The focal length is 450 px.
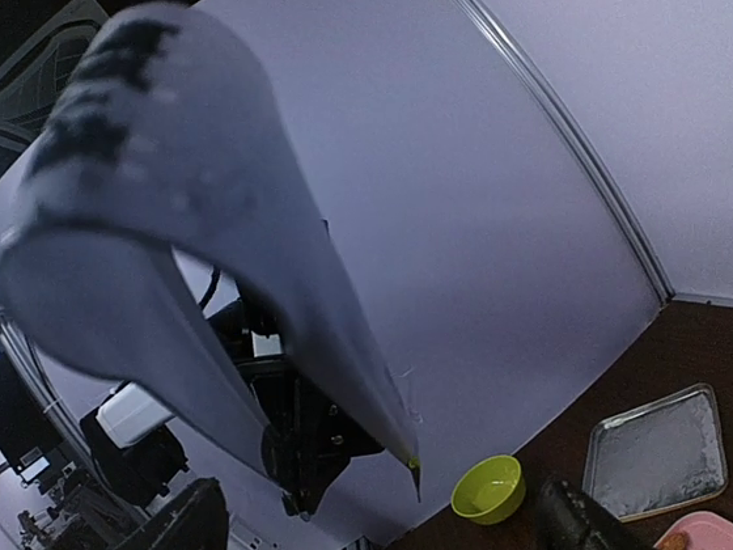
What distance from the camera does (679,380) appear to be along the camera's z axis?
1.676ft

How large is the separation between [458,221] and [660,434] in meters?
0.440

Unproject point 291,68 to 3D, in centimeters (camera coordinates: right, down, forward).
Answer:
(-12.3, -33.4, 66.3)

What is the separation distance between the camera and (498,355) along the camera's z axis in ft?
2.331

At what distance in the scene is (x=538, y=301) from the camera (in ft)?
2.343

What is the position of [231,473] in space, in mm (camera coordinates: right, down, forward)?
(-232, 339, 686)

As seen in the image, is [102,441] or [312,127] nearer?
[102,441]

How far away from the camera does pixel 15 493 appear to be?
236.9cm

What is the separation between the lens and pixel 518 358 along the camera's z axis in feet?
2.341

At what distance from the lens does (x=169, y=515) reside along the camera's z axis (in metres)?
0.074

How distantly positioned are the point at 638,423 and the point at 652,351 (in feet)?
0.529

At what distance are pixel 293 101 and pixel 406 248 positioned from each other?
11.63 inches

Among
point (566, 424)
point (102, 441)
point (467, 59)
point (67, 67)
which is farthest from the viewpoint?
point (67, 67)

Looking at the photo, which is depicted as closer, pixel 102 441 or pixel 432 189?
pixel 102 441

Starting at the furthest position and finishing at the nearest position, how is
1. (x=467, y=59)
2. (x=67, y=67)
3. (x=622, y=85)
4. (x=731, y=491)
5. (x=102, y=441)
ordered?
1. (x=67, y=67)
2. (x=467, y=59)
3. (x=622, y=85)
4. (x=102, y=441)
5. (x=731, y=491)

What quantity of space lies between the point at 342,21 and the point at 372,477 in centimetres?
77.2

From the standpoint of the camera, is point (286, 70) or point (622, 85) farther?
point (286, 70)

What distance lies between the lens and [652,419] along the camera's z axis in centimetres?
49.1

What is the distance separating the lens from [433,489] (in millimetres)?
710

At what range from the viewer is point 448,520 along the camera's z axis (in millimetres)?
612

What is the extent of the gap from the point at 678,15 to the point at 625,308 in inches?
20.76

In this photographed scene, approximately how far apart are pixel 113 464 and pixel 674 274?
3.016ft

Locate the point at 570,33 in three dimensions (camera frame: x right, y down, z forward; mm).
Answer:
(304, -361, 549)
